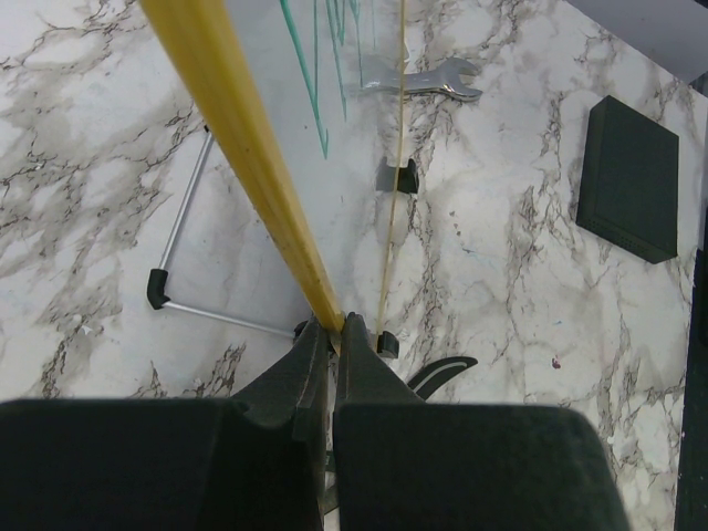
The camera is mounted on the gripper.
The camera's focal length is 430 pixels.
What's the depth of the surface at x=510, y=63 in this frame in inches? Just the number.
18.4
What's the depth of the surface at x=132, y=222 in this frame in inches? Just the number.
11.6
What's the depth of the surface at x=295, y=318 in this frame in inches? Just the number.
12.2
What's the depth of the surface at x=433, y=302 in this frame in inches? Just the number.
13.7
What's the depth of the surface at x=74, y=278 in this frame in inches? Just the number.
10.8
